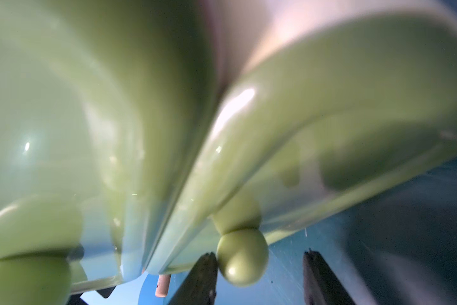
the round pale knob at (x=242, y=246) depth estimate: 9.1 centimetres
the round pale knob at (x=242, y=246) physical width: 2.2 centimetres
